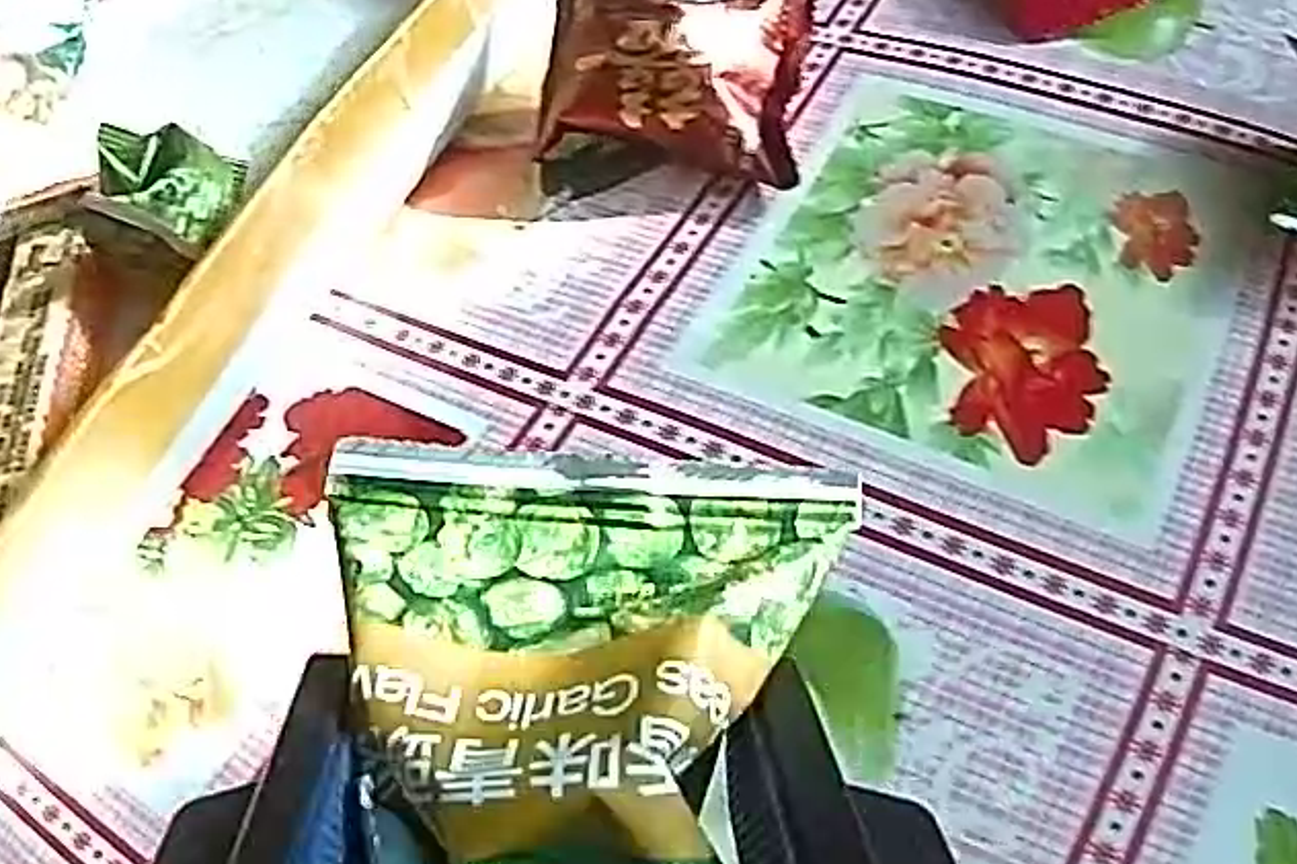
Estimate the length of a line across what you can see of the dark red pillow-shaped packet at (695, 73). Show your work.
Physical span ≈ 5.4 cm
Edges: (553, 56), (793, 86)
Span in the image = √((793 - 553)² + (86 - 56)²) = 242 px
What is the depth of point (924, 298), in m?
0.237
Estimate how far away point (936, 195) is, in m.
0.253
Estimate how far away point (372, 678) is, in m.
0.106
